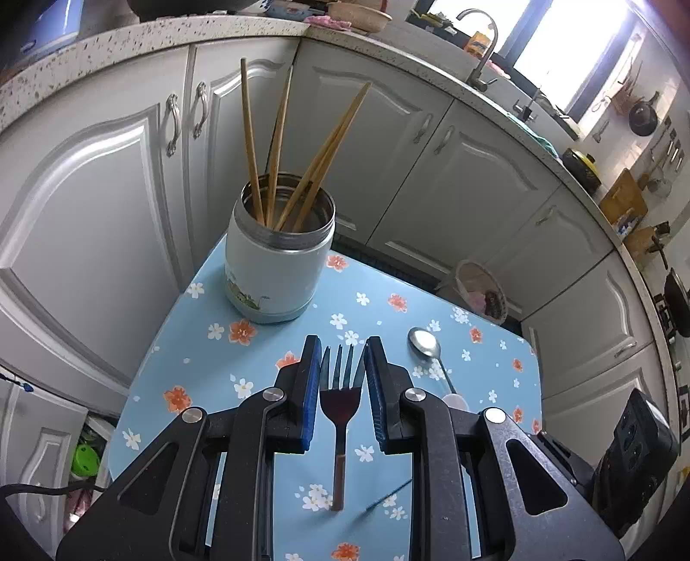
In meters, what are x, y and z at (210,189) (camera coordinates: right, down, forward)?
(-0.308, -0.219, 0.548)

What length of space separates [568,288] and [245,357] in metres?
1.32

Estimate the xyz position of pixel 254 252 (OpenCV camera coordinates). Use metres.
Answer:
(-0.067, -0.023, 0.197)

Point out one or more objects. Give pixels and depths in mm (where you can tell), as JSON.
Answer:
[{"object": "pale metal-rimmed jar", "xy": [276, 263], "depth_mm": 203}, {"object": "fork", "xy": [340, 406]}, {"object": "speckled counter", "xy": [258, 26]}, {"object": "blue flowered table", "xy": [495, 388], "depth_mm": 333}]

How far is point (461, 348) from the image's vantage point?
353 mm

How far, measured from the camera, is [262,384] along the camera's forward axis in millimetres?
242

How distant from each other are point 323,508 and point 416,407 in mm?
213

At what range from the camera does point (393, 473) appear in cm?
22.6

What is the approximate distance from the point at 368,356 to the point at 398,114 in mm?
743

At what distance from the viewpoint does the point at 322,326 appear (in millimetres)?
301

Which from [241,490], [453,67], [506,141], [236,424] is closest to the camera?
[241,490]

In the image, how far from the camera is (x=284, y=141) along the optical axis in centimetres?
77.7

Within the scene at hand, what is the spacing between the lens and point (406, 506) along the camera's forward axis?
205mm

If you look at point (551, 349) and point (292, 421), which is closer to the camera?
point (292, 421)

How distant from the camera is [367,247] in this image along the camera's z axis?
1.06 m

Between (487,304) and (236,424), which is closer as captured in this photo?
(236,424)

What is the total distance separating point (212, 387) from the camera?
0.724ft

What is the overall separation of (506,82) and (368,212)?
0.91 m
